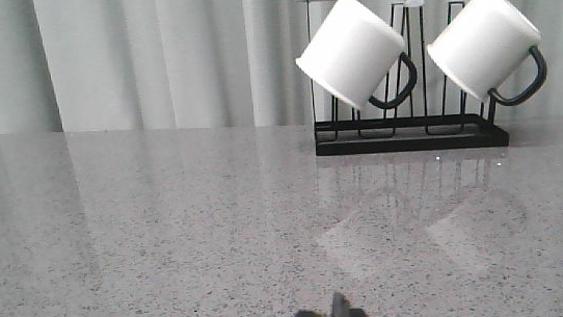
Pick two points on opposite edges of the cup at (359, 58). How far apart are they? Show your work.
Physical size ≈ 12.2 cm
Opposite edges: (320, 28), (407, 95)
Size in the image = √((407 − 320)² + (95 − 28)²) = 110 px
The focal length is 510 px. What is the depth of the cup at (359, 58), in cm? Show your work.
Distance = focal length × physical size / size in the image = 510 × 12.2 / 110 = 56.6 cm
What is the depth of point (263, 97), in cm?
74.3
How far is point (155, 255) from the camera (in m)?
0.366
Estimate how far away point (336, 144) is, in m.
0.591
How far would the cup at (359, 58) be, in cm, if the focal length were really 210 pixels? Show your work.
Distance = focal length × physical size / size in the image = 210 × 12.2 / 110 = 23.3 cm
